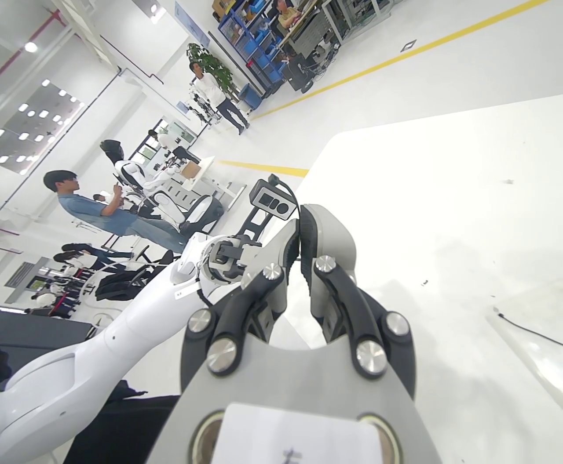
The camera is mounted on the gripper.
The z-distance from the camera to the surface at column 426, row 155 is 1.4 ft.
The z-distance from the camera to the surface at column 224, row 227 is 8.7 ft.
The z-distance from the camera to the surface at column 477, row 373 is 0.8 ft.
